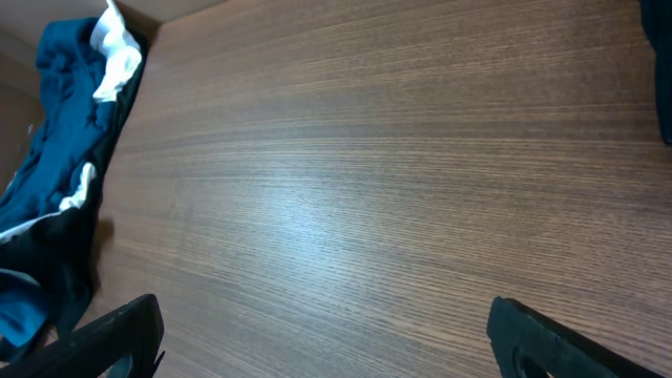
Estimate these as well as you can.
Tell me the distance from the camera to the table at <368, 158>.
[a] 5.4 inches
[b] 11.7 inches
[b]
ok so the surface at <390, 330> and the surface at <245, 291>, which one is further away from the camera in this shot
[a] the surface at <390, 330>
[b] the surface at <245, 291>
[b]
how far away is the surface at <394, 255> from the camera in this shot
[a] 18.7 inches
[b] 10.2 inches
[b]
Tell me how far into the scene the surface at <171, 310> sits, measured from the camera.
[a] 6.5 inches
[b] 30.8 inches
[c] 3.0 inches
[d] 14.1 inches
[d]
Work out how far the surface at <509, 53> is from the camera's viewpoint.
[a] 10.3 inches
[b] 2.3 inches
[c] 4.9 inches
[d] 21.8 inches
[a]
